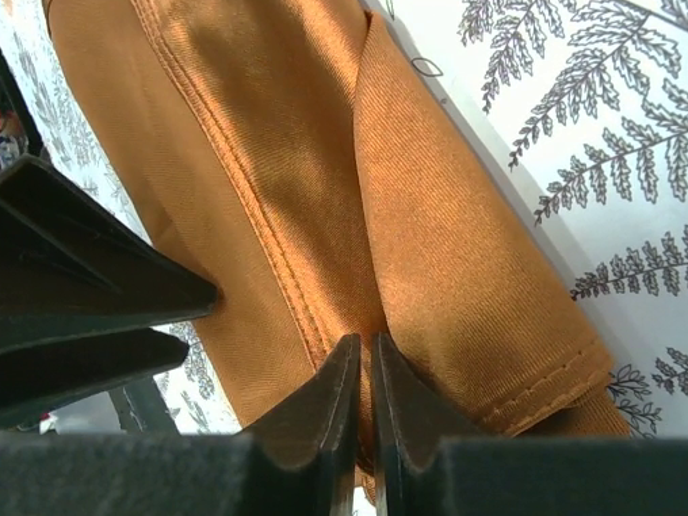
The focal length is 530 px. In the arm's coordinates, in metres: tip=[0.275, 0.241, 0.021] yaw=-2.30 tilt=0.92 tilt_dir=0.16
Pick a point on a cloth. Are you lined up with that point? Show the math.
Cloth: pixel (283, 153)
Going straight down, the gripper lands at: (365, 346)
Gap right in the picture: about -0.035 m
Gap up in the picture: about 0.049 m
Picture right, in the arm's axes = (cos(yaw), sin(yaw)) = (cos(-2.30), sin(-2.30)) = (-0.666, -0.746)
Picture up, in the arm's axes = (-sin(yaw), cos(yaw)) = (0.746, -0.666)
Move = gap right * picture right + gap up * picture up = -0.035 * (-0.666, -0.746) + 0.049 * (0.746, -0.666) = (0.060, -0.007) m
Goal = tip + move = (0.275, 0.241) + (0.060, -0.007) = (0.335, 0.234) m
Length of the move = sqrt(0.060^2 + (-0.007)^2) = 0.060 m
Lined up (within 0.02 m)? 0.060 >= 0.02, so no
